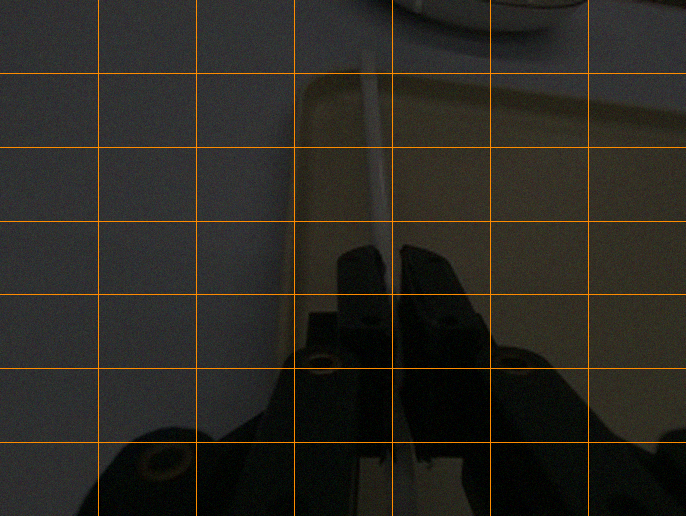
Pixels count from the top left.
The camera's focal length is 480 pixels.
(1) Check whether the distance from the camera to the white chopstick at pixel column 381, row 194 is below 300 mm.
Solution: Yes
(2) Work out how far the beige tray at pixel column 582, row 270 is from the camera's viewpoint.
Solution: 184 mm
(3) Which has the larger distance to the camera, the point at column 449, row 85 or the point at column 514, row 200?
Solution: The point at column 449, row 85
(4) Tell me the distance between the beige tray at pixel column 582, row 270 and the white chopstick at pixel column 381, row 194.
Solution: 88 mm
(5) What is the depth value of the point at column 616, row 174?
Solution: 232 mm
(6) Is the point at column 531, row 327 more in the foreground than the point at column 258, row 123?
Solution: Yes
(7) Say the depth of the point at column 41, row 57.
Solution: 232 mm
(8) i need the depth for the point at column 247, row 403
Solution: 132 mm
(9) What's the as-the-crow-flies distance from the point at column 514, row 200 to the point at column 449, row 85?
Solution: 76 mm
